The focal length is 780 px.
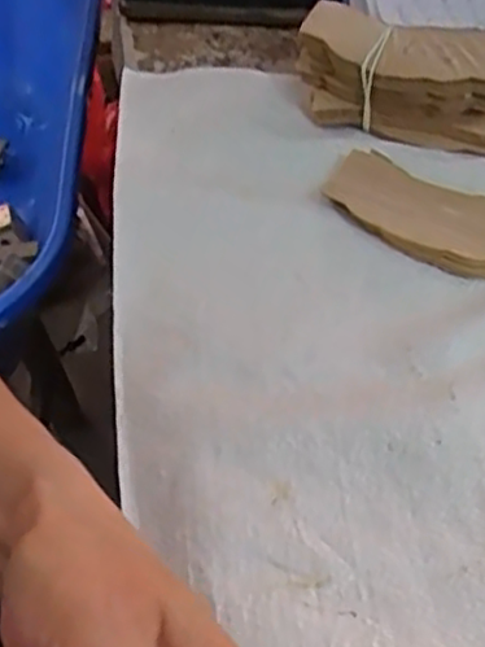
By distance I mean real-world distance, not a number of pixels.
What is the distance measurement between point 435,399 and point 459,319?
55 millimetres

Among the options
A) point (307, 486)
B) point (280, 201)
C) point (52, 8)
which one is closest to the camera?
point (307, 486)

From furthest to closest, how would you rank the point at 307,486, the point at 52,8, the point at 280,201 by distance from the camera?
1. the point at 52,8
2. the point at 280,201
3. the point at 307,486

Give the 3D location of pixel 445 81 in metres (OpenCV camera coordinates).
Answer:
(0.112, -0.130, 0.449)

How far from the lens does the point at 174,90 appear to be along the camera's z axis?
1.634ft

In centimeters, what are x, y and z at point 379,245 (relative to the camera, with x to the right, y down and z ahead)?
(7.1, -3.9, 41.2)

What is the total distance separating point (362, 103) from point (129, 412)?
0.232m

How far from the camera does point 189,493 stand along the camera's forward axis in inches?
12.50

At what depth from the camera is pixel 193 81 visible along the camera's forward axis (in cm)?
50.5

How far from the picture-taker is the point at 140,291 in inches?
15.05

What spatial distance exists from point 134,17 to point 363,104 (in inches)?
7.01

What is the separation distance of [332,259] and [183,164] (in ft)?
0.342

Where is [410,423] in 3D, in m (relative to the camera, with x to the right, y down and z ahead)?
(0.072, 0.043, 0.329)

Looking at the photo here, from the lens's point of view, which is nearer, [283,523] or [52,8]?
[283,523]

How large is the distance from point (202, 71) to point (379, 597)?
13.61 inches

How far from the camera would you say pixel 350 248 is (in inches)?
16.27

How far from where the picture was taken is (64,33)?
0.870 m

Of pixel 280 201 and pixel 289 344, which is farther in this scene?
pixel 280 201

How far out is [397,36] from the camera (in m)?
0.472

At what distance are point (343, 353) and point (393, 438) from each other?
5.4 cm

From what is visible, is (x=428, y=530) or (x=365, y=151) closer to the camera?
(x=428, y=530)

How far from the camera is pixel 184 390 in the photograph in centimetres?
34.6

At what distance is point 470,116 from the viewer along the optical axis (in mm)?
460
